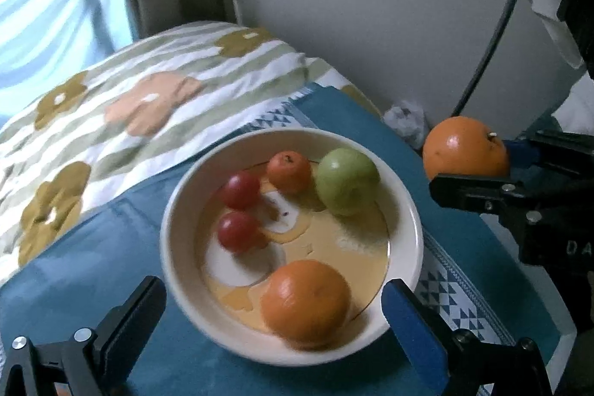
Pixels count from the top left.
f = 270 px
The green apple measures 51 mm across.
